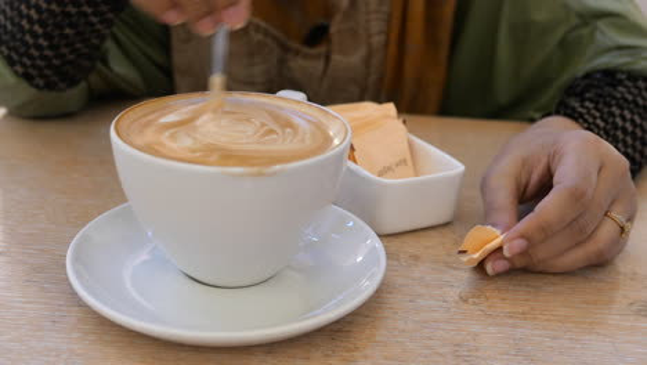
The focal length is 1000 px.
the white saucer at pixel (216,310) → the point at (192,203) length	6 cm
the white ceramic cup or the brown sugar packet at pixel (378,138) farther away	the brown sugar packet
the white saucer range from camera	47 cm
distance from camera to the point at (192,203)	45 cm
